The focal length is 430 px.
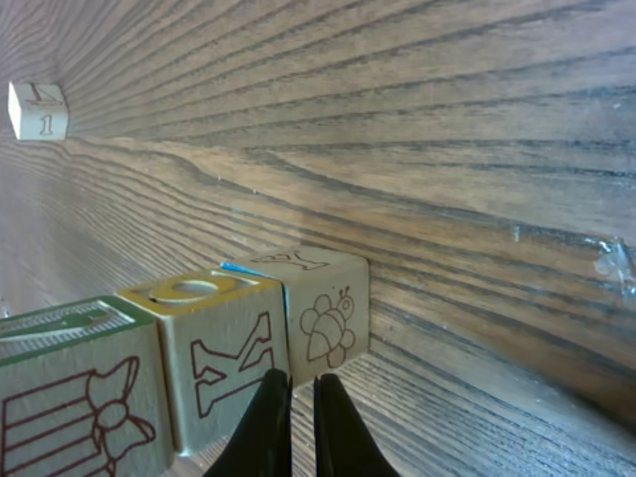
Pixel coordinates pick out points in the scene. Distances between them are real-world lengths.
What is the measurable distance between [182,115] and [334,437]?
16.0 centimetres

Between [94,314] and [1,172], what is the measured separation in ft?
2.06

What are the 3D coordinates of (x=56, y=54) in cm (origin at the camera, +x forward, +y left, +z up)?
(31.1, 19.2, 13.5)

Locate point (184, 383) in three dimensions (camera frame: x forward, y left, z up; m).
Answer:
(0.084, 0.026, -0.029)

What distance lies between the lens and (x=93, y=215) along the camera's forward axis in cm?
30.1

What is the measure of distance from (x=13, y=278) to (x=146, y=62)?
576mm

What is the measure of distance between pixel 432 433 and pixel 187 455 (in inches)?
2.52

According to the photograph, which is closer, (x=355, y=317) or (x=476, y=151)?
(x=476, y=151)

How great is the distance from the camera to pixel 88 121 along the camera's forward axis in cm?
27.9

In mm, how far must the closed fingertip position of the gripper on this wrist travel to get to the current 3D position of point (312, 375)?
15

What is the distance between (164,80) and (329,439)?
18.0 cm

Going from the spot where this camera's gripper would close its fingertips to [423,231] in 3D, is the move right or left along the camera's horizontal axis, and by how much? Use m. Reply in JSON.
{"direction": "right", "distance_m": 0.027}

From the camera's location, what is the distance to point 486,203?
95mm

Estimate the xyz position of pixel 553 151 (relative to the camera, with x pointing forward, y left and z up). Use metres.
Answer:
(0.084, -0.046, 0.017)

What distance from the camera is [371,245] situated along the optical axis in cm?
12.0

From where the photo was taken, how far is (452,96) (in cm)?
9.7

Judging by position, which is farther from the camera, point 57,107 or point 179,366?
point 57,107

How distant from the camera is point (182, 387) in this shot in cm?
8.4

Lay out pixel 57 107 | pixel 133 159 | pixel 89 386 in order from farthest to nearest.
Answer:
pixel 57 107 > pixel 133 159 > pixel 89 386

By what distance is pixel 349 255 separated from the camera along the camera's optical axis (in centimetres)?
12.6

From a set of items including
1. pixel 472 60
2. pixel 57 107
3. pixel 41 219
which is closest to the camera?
pixel 472 60

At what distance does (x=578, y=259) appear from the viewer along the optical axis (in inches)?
3.27

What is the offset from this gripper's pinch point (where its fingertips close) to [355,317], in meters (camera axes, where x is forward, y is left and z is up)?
(0.026, -0.011, 0.012)

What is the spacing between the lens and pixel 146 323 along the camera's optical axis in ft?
0.26

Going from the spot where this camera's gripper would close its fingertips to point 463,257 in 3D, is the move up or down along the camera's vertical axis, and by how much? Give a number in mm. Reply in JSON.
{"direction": "up", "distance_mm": 30}

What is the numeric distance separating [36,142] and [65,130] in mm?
108

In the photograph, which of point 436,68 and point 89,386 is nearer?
point 89,386
